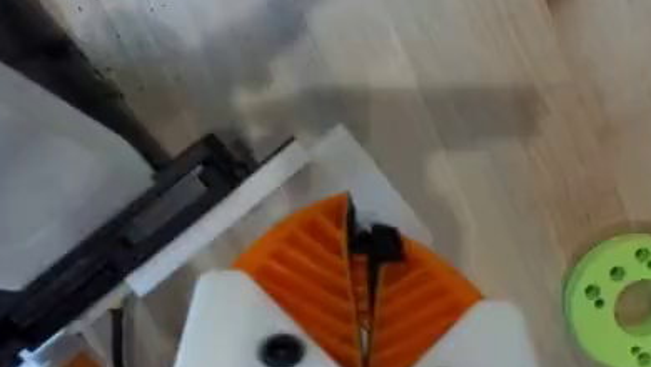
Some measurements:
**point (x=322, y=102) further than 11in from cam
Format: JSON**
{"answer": true}

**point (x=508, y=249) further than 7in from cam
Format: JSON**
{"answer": true}

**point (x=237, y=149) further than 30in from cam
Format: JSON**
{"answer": false}

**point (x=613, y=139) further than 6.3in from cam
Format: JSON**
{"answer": true}

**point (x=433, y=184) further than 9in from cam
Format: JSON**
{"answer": true}

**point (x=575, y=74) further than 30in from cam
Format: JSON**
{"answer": false}

